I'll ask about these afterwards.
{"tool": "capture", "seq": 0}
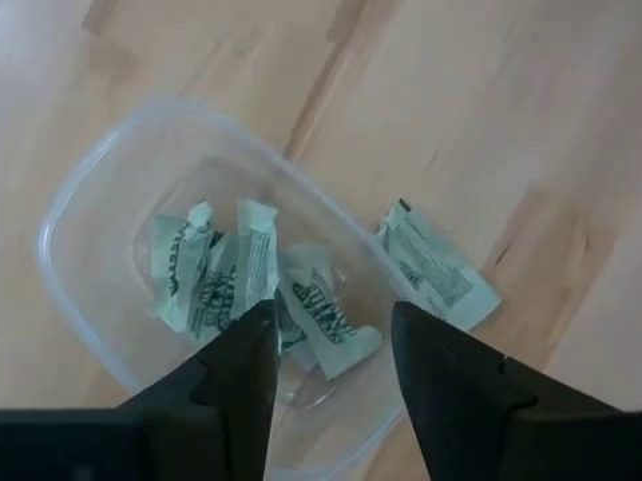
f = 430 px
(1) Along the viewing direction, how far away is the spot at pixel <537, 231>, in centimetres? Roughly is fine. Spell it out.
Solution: nineteen centimetres
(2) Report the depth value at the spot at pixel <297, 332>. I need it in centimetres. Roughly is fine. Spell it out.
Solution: nineteen centimetres
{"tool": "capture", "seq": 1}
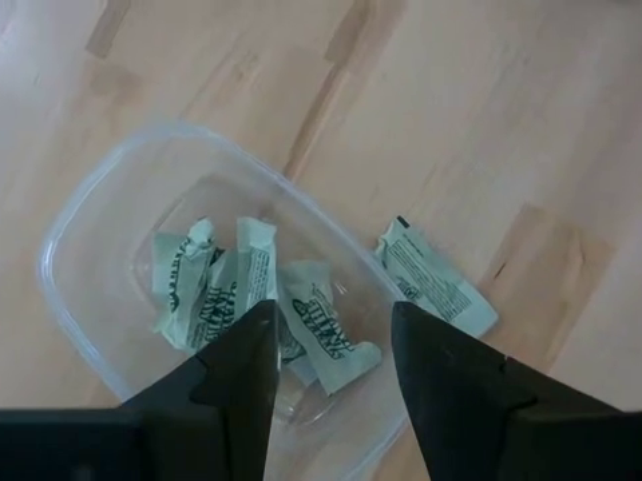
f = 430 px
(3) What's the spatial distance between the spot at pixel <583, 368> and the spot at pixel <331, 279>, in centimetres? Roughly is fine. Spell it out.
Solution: eleven centimetres
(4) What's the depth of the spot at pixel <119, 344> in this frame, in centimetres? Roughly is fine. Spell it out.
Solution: twenty centimetres
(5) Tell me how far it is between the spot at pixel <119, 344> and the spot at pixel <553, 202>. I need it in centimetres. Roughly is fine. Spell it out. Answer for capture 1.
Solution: twenty-one centimetres
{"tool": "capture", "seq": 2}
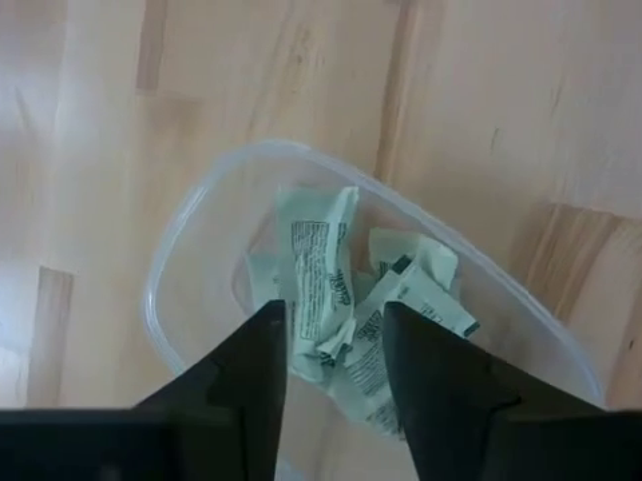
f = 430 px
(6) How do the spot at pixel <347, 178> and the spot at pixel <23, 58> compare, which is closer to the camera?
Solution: the spot at pixel <347, 178>
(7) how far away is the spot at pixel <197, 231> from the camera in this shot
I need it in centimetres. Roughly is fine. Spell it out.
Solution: twenty centimetres
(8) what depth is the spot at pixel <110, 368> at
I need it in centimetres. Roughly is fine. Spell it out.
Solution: twenty-one centimetres
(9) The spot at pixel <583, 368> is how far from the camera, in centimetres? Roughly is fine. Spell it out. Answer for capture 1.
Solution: nineteen centimetres
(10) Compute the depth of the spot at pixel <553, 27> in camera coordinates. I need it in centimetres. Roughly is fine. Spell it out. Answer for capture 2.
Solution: sixteen centimetres
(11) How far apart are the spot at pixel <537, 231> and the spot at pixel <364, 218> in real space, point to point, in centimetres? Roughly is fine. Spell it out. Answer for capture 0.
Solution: seven centimetres
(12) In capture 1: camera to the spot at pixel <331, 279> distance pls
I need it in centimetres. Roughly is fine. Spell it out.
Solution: twenty centimetres
